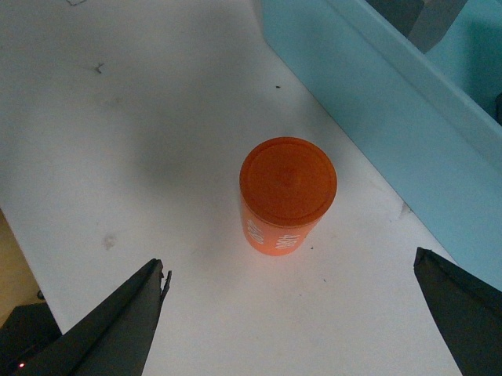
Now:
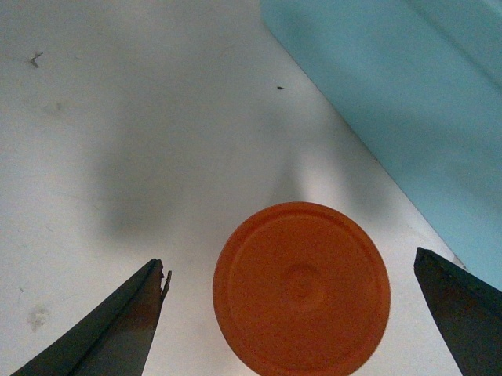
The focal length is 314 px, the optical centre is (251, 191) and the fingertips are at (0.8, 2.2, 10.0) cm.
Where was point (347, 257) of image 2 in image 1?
[313, 165]
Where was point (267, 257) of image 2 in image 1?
[269, 164]
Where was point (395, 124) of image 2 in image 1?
[354, 105]
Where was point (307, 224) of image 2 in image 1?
[293, 148]
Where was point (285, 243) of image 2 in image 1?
[279, 157]
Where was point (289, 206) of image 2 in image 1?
[282, 139]
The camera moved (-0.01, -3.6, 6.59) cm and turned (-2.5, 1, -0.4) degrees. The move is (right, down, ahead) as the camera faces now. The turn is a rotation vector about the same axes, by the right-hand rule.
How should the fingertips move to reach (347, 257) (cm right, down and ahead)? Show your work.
Same point in image 1: (313, 165)
Lens distortion: small
With the camera's turn undone = (313, 165) rotated by (2.5, -1, 0.4) degrees = (308, 152)
Parallax in y = 152 - 257 = -105 px
Pixels from centre = 152 - 191 = -39 px
Depth = (focal length * move down - pixels from centre * move ahead) / parallax = (314 * (-3.6) - (-39) * 6.59) / (-105) = (-1130.4 - (-257.01)) / (-105) = -873.39 / (-105) = 8.3 cm
Right of the camera = (x - centre x) * depth / focal length = (347 - 251) * 8.3 / 314 = 2.5 cm
Down from the camera = (y - centre y) * depth / focal length = (257 - 191) * 8.3 / 314 = 1.7 cm
Offset = (right, down, depth) - fingertips = (2.5, 1.7, 8.3) - (0.8, 2.2, 10.0) = (1.7, -0.5, -1.7) cm
Would the fingertips close on that exact spot? maybe
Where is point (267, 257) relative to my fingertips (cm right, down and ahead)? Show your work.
Same point in image 1: (269, 164)
Lens distortion: small
With the camera's turn undone = (269, 164) rotated by (2.5, -1, 0.4) degrees = (264, 150)
Parallax in y = 150 - 257 = -107 px
Pixels from centre = 150 - 191 = -41 px
Depth = (focal length * move down - pixels from centre * move ahead) / parallax = (314 * (-3.6) - (-41) * 6.59) / (-107) = (-1130.4 - (-270.19)) / (-107) = -860.21 / (-107) = 8.0 cm
Right of the camera = (x - centre x) * depth / focal length = (267 - 251) * 8.0 / 314 = 0.4 cm
Down from the camera = (y - centre y) * depth / focal length = (257 - 191) * 8.0 / 314 = 1.7 cm
Offset = (right, down, depth) - fingertips = (0.4, 1.7, 8.0) - (0.8, 2.2, 10.0) = (-0.4, -0.5, -2.0) cm
Would the fingertips close on that exact spot? maybe
